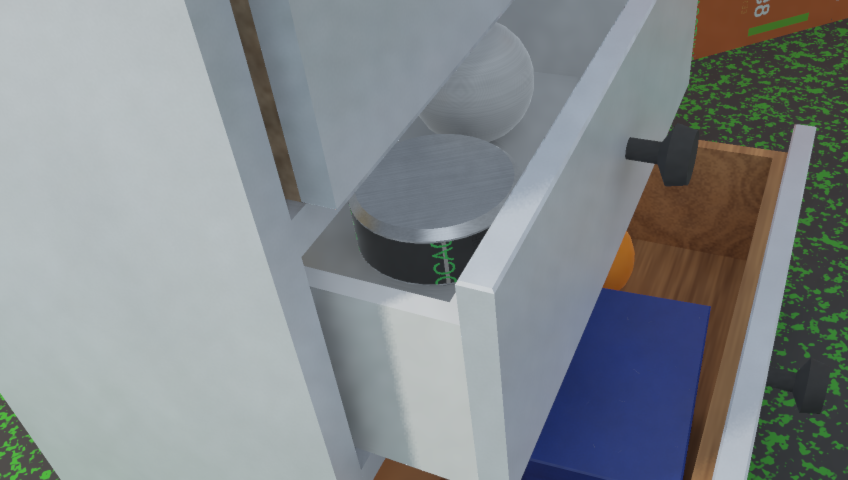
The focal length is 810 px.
The camera is separated from the can near (x=431, y=206) by 37.2 centimeters.
The photo places the ball near (x=485, y=90) at a depth of 42.2 centimeters.
Between pixel (x=298, y=283) and pixel (x=628, y=366), the lens is nearest to pixel (x=298, y=283).
The camera's distance to pixel (x=641, y=339) comes out to 39.1 centimeters.
